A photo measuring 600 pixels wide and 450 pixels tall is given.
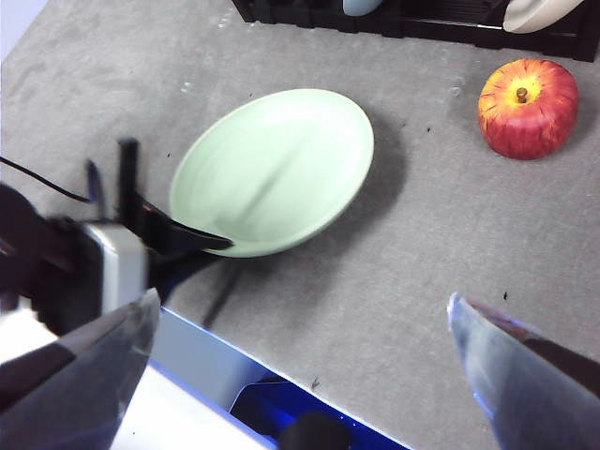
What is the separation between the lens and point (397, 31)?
1.460ft

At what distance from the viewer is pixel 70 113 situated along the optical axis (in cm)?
62.0

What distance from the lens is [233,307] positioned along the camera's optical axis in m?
0.398

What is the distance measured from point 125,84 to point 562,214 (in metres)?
0.562

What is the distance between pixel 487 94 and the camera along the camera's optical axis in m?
0.322

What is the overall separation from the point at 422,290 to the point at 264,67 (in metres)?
0.330

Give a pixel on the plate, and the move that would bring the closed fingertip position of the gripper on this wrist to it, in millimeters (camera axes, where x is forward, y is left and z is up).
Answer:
(277,169), offset (309, 32, 83)

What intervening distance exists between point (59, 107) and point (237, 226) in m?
0.408

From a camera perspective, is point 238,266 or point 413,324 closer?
point 413,324

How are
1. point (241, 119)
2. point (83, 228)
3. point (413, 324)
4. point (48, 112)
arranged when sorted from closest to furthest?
1. point (83, 228)
2. point (413, 324)
3. point (241, 119)
4. point (48, 112)

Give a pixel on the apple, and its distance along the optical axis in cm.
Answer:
[527,107], 30.4 cm

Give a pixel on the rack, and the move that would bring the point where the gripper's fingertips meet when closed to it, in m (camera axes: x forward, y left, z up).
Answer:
(450, 28), offset (0.281, -0.139, 0.216)

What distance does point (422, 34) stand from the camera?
1.433 feet

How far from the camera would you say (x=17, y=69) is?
73.3cm

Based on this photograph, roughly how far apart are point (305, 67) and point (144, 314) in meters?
0.426

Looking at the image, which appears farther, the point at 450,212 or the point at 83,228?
the point at 450,212

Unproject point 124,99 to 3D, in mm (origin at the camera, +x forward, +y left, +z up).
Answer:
(587, 253, 171)

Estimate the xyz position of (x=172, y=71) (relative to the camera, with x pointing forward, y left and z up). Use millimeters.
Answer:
(573, 182, 205)

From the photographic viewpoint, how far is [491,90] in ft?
1.049

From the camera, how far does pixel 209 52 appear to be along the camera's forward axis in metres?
0.561
